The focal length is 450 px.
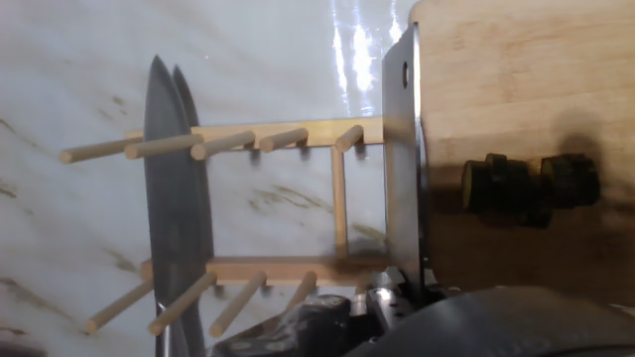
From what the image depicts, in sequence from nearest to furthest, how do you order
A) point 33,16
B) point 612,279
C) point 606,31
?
point 606,31
point 612,279
point 33,16

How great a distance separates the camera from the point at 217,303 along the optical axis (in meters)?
0.396

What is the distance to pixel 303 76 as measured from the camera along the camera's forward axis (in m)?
0.353

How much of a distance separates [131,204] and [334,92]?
0.202 metres

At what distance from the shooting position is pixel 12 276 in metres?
0.424

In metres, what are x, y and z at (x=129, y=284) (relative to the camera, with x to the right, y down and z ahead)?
(-0.175, 0.092, 0.406)

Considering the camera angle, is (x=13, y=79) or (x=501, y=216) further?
(x=13, y=79)

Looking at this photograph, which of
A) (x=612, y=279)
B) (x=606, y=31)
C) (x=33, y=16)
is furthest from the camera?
(x=33, y=16)

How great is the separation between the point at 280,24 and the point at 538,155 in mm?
214

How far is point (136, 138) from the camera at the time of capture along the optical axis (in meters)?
0.344

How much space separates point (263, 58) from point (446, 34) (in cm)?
14.0

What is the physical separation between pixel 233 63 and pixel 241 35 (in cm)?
2.3

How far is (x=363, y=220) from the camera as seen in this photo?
14.31 inches

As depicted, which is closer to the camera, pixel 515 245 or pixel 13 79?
pixel 515 245

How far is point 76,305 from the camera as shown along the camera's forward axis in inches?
16.47

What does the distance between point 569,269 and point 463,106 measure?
5.56 inches

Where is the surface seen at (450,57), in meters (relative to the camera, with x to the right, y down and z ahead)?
(0.089, -0.087, 0.317)

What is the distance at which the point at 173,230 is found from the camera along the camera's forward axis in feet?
1.130

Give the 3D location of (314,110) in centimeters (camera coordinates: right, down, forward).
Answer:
(-0.8, -5.6, 35.6)

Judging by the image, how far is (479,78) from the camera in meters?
0.316

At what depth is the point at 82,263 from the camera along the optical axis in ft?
1.344

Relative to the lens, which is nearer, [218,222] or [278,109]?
[278,109]

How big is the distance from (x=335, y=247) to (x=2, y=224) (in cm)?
31.2
